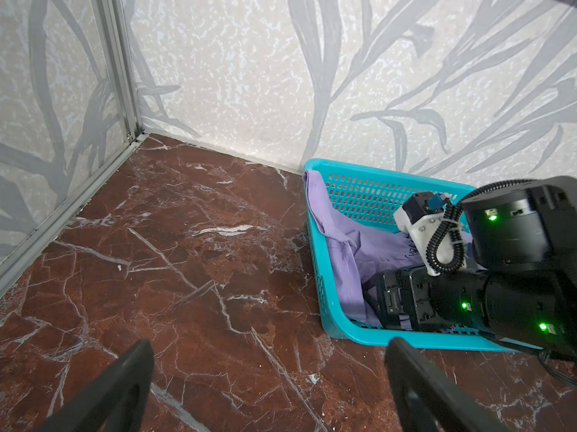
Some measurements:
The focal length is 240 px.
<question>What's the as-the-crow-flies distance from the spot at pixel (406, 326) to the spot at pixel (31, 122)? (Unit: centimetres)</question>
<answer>About 55.3 cm, straight-line.</answer>
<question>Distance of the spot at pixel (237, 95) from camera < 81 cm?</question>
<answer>Yes</answer>
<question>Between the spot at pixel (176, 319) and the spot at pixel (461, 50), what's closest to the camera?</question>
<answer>I'd say the spot at pixel (176, 319).</answer>
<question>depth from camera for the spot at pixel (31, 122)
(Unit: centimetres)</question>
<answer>It's roughly 31.0 cm from the lens.</answer>
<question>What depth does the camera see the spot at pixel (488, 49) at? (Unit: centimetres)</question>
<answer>Around 40.4 cm.</answer>
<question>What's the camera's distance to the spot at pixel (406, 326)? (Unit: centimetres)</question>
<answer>It's about 30.0 cm away.</answer>
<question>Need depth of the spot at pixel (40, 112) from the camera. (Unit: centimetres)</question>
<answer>Estimated at 32.0 cm.</answer>
